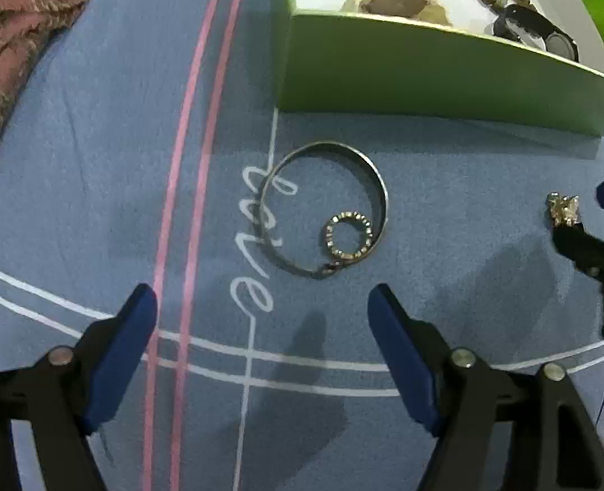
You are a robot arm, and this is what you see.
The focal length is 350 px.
Operator: Which one is deeper in the image, the point at x=405, y=164 or the green box at x=429, y=76? Tell me briefly.
Robot: The point at x=405, y=164 is farther.
Operator: Distance between the green box at x=429, y=76 and the point at x=405, y=164 please
A rough figure will do. Tell me briefly.
Robot: Straight line: 5 cm.
Operator: The point at x=136, y=22 — depth? A rough figure will do. Tell me briefly.
Robot: 15 cm.
